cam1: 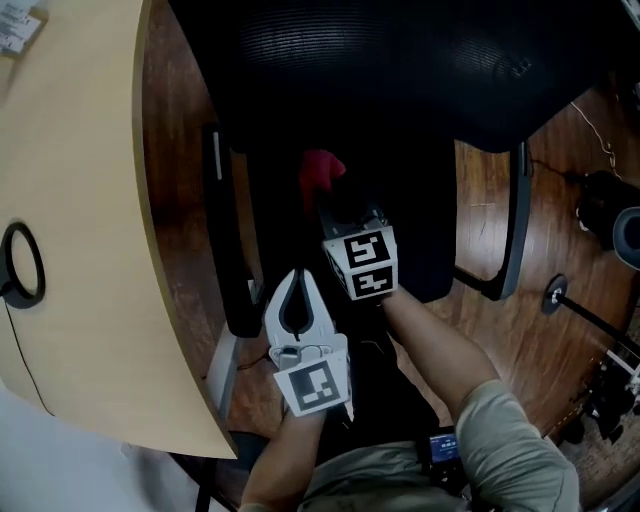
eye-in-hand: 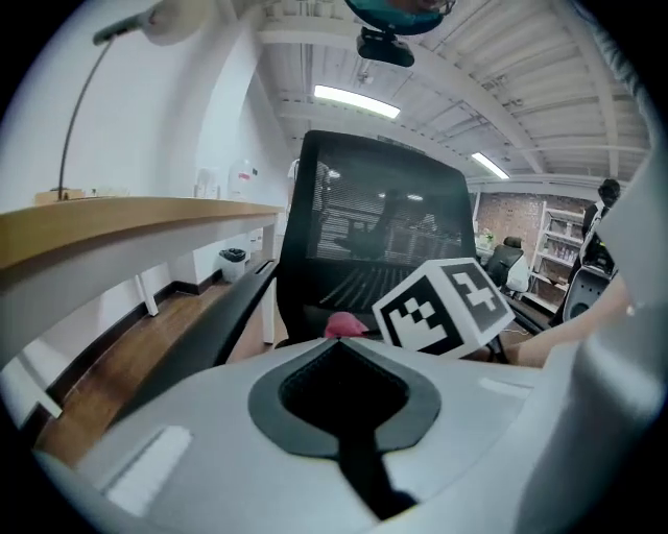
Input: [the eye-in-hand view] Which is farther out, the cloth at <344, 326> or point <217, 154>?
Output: Point <217, 154>
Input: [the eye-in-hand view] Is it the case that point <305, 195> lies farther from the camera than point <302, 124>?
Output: No
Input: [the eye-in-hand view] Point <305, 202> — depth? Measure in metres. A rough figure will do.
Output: About 0.3 metres
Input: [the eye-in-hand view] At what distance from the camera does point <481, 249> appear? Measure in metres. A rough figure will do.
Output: About 2.1 metres
